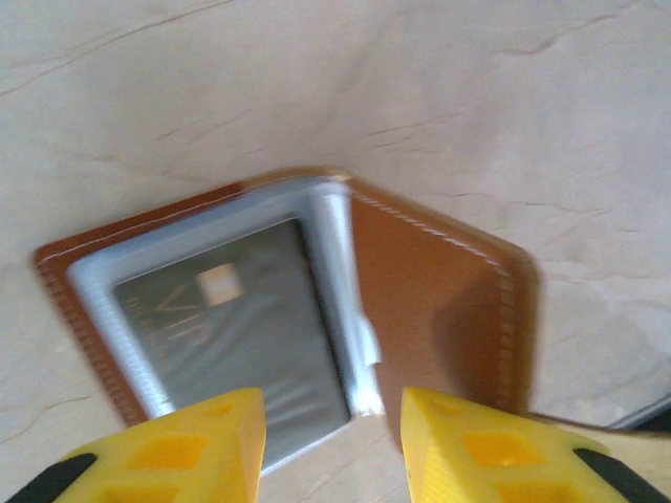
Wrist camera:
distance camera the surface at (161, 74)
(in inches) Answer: 4 in
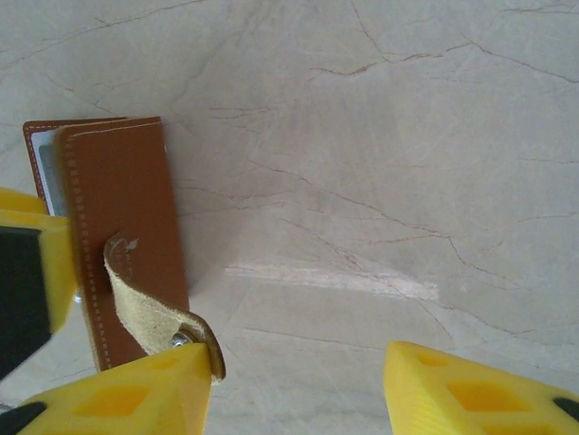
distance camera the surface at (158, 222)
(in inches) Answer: 7 in
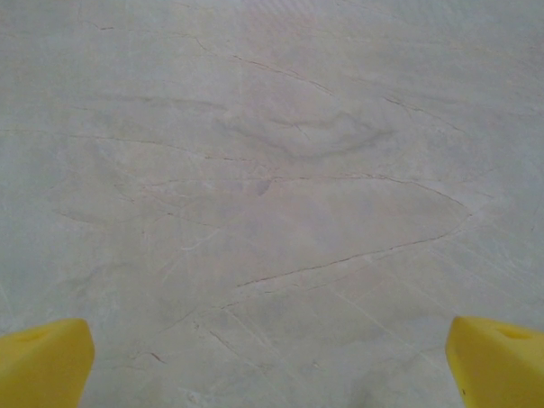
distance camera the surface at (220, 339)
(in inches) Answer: 5 in
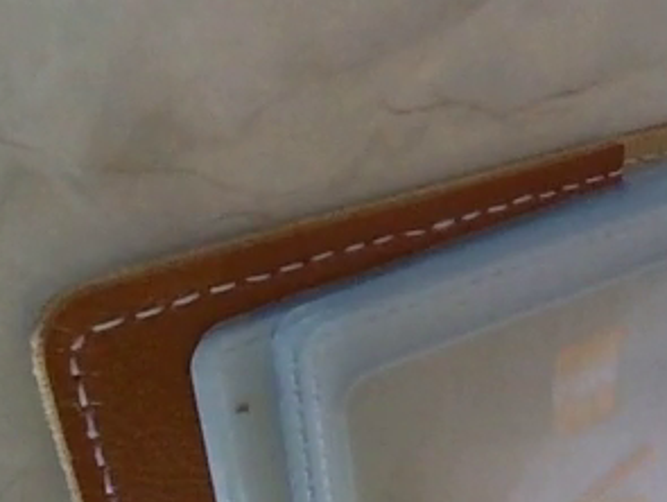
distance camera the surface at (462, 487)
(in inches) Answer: 3 in
